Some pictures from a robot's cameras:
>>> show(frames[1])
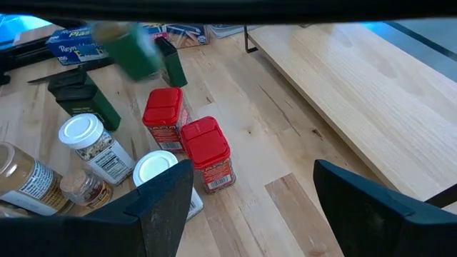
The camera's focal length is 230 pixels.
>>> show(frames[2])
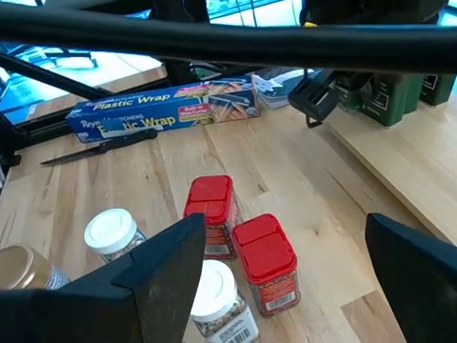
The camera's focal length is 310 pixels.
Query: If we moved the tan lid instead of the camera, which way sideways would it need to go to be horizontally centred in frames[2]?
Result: Right
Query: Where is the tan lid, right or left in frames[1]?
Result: Left
